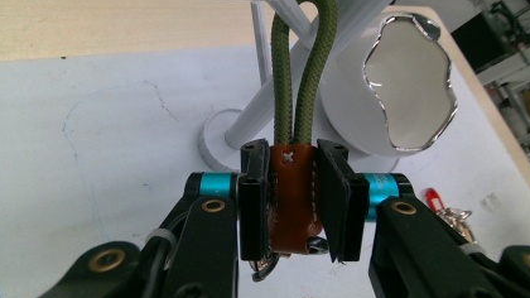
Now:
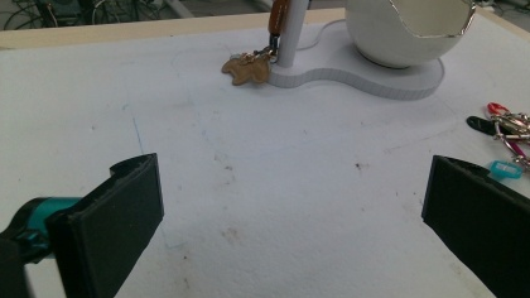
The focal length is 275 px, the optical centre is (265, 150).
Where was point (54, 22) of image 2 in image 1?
out of view
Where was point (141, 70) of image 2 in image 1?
[4, 147]
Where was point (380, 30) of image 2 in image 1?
[359, 127]
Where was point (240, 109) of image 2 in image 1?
hidden
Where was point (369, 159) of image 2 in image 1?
[314, 289]
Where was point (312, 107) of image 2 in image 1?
hidden
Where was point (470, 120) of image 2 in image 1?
hidden
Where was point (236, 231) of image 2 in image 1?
out of view
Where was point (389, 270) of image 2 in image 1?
out of view
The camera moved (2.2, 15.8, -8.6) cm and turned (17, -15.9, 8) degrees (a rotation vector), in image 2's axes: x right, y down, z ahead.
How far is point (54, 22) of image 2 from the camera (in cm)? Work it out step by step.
Same point in image 1: out of view, so can't triangulate
Depth by eye ≈ 116.0 cm
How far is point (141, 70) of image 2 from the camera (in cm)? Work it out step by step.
Same point in image 1: (4, 147)
Lens distortion: small
Corrected for the turn = (4, 147) rotated by (-17, 15.9, -8) degrees = (119, 251)
Disparity in y = 251 − 70 = 181 px
Pixels from centre = 251 − 150 = 101 px
Depth = (focal length × move down − pixels from centre × move ahead) ÷ disparity = (275 × 15.8 − 101 × (-8.6)) ÷ 181 = (4345 − (-868.6)) ÷ 181 = 5213.6 ÷ 181 = 28.8 cm
